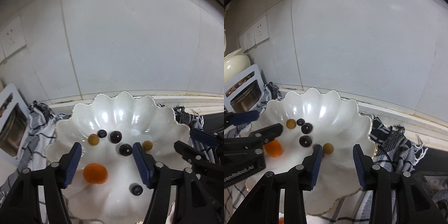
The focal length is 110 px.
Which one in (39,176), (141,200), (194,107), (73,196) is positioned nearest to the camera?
(39,176)

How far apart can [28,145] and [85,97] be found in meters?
0.214

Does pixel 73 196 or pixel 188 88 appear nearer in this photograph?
pixel 73 196

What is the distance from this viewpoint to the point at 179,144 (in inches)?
4.63

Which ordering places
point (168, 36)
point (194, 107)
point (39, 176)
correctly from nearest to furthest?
point (39, 176), point (168, 36), point (194, 107)

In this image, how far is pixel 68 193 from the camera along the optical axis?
0.121m

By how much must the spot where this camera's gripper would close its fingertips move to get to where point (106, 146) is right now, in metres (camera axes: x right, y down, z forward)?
(-0.006, 0.038, 0.103)

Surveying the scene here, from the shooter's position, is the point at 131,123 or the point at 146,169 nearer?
the point at 146,169

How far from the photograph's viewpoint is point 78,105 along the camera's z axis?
0.235m

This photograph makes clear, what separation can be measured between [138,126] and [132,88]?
10.3cm

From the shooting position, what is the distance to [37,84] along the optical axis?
238 mm

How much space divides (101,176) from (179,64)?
322mm

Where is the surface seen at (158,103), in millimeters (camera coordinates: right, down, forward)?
(145, -27, 304)

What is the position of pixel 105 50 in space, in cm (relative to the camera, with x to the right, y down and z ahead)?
(-1.2, -13.5, 20.4)

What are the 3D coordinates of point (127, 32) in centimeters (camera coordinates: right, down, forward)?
(3.4, -16.7, 17.5)

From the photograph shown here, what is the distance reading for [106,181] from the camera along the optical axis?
0.579 ft

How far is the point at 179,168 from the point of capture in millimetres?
154

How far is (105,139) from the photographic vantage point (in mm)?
242

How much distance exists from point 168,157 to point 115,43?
10.60 inches

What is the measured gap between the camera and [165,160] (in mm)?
190

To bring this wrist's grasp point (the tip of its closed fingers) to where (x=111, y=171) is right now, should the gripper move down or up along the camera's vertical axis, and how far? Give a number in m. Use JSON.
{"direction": "down", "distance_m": 0.080}

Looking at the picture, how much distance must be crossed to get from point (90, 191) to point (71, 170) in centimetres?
12.7

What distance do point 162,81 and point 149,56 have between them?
8.8cm

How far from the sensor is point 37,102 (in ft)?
0.932

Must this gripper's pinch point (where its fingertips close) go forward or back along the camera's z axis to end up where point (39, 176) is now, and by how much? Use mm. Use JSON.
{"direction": "back", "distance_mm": 71}

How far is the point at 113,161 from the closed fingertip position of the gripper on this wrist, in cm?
10.2
